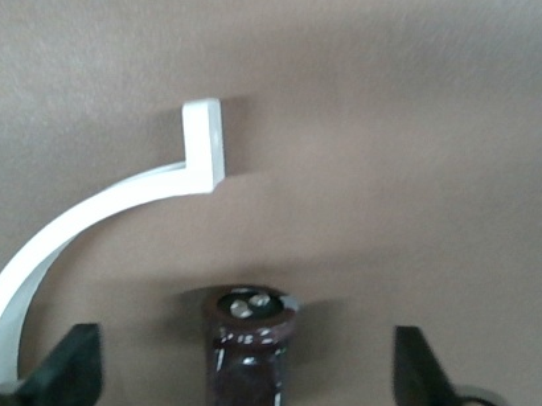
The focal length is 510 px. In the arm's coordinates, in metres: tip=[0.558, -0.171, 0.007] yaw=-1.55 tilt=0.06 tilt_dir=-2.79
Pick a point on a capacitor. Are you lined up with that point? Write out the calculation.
Capacitor: pixel (243, 376)
Going straight down, the gripper lands at: (247, 355)
Gap right in the picture ≈ -0.001 m
Gap up in the picture ≈ 0.001 m
Picture right, in the arm's axes = (cos(yaw), sin(yaw)) = (cos(-1.55), sin(-1.55)) = (0.021, -1.000)
Picture up, in the arm's axes = (-sin(yaw), cos(yaw)) = (1.000, 0.021)
Move = gap right × picture right + gap up × picture up = -0.001 × (0.021, -1.000) + 0.001 × (1.000, 0.021) = (0.001, 0.001) m
New position = tip + move = (0.558, -0.171) + (0.001, 0.001) = (0.559, -0.170) m
Distance to move = √(0.001² + 0.001²) = 0.001 m
Lined up (within 0.02 m)? 0.001 < 0.02, so yes
